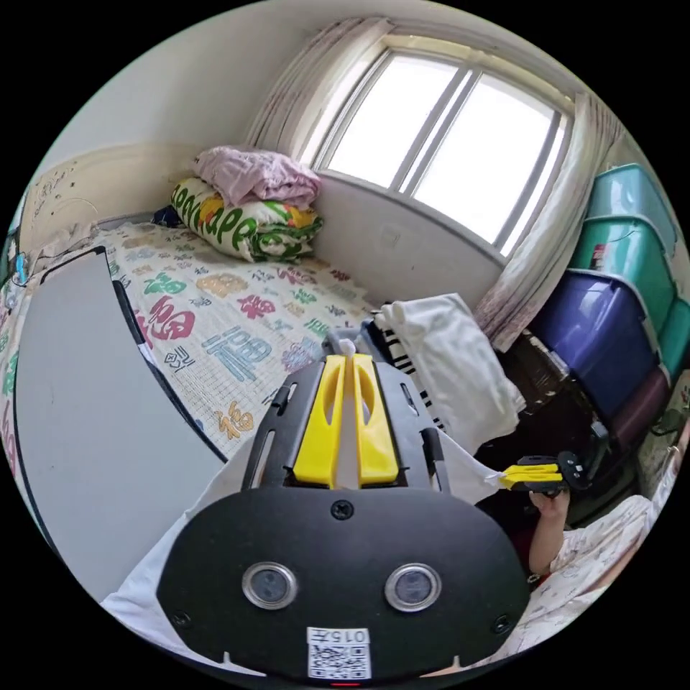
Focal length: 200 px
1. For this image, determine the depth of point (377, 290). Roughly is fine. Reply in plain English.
Maybe 125 cm.
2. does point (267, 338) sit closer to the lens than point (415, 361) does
No.
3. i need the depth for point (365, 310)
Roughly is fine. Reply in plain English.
103 cm.
